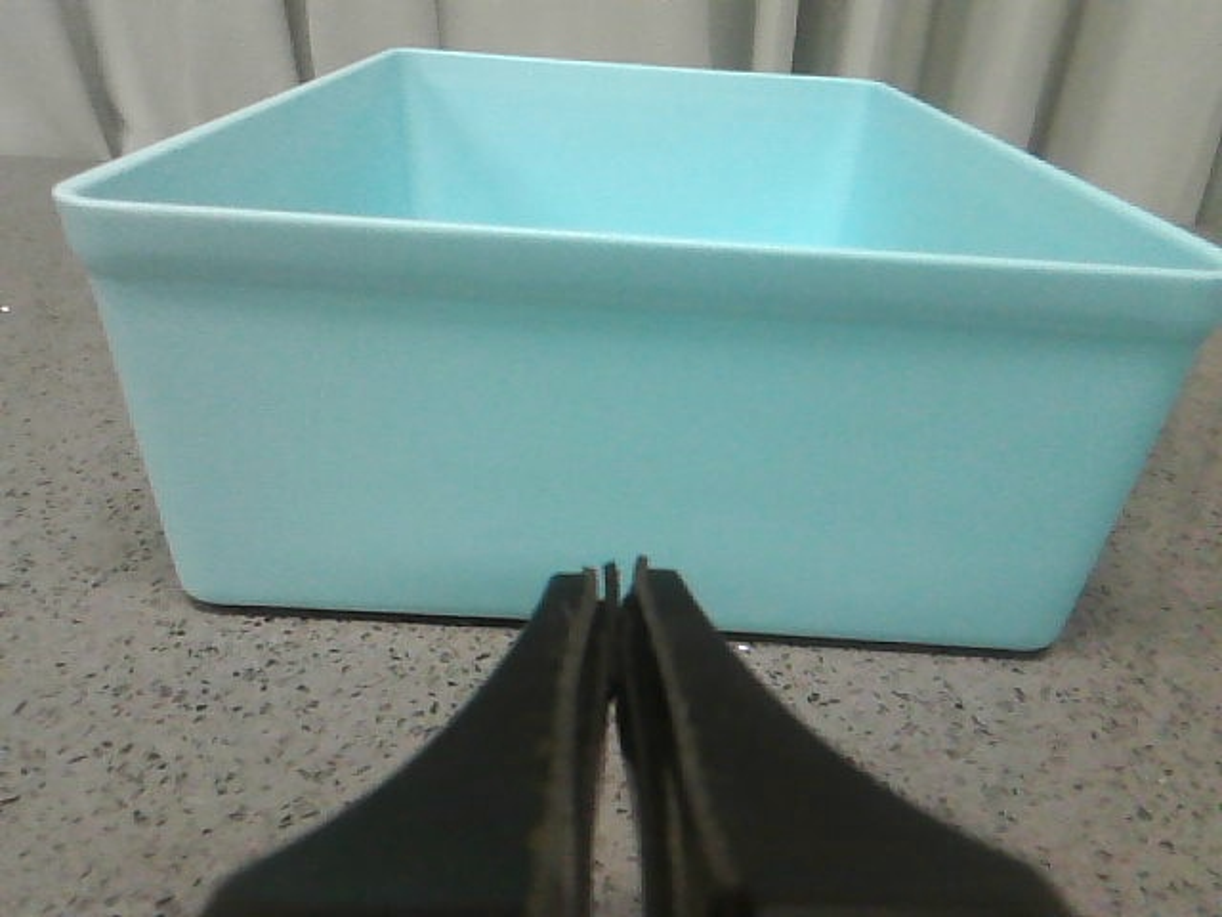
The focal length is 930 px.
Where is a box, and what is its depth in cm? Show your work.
Pixel: (468, 325)
Opposite edges: (102, 314), (1183, 377)
Size in the image = sqrt((1183 - 102)^2 + (377 - 314)^2) = 1083 px
Actual size: about 22.0 cm
Depth = focal length * actual size / size in the image = 930 * 22.0 / 1083 = 18.9 cm
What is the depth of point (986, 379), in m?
0.193
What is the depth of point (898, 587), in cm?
22.1
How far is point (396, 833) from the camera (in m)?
0.063
